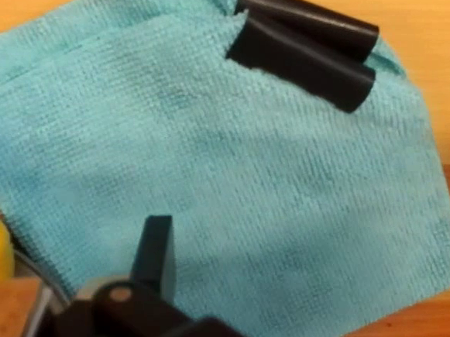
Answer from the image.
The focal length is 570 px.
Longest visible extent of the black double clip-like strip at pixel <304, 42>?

roughly 53 millimetres

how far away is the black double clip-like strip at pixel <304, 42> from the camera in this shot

roughly 206 millimetres

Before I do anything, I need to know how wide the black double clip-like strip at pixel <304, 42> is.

roughly 29 millimetres

